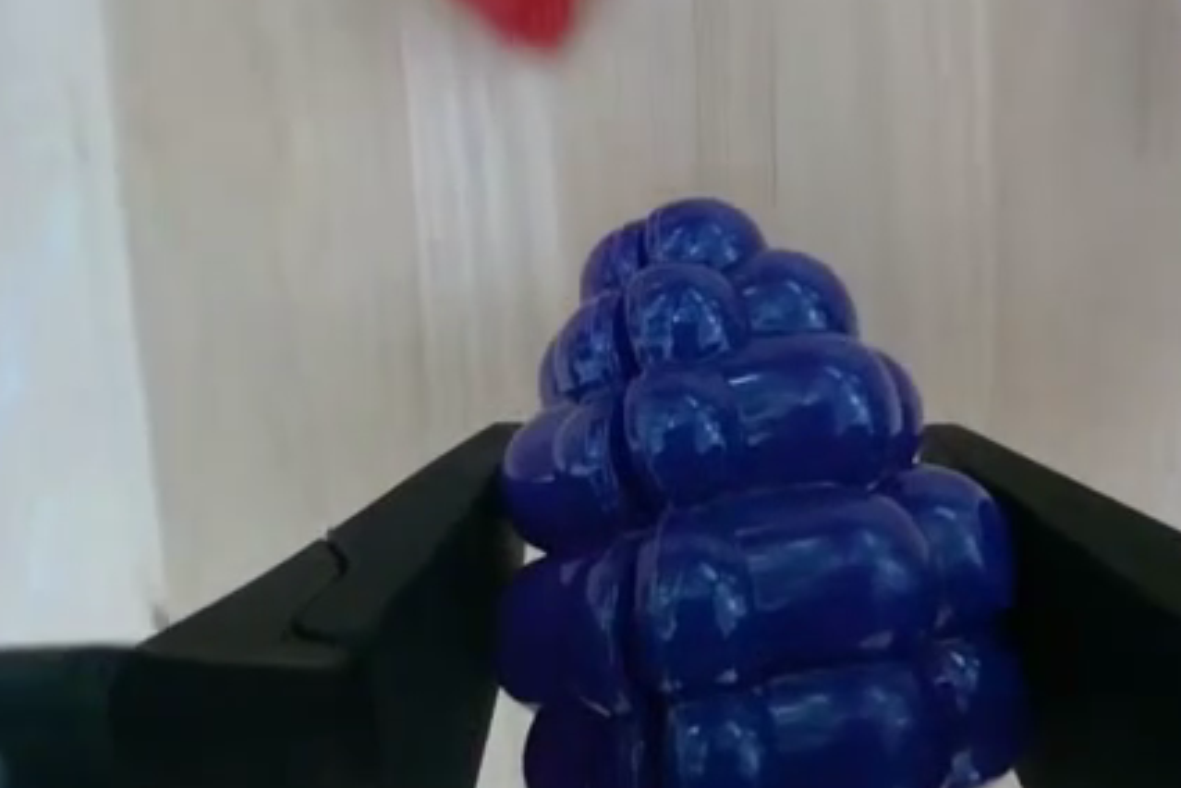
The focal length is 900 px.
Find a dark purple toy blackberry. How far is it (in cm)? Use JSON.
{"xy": [752, 653], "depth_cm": 7.1}
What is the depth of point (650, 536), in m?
0.077
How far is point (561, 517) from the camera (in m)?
0.083
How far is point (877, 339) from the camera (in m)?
0.147
